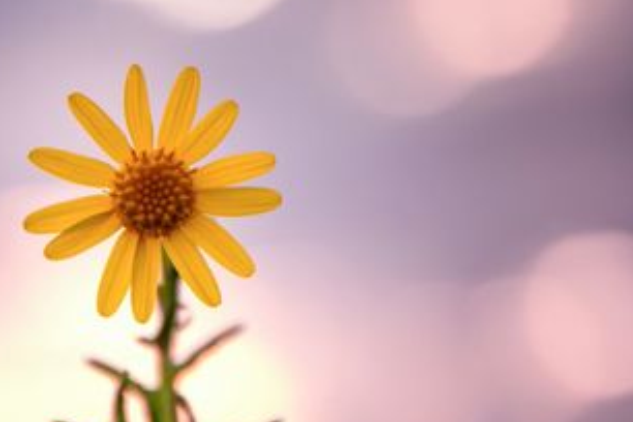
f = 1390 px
> Would a 4 cm slot accommodate the yellow flower widthwise? Write 1 for yes and 0 for no.
1
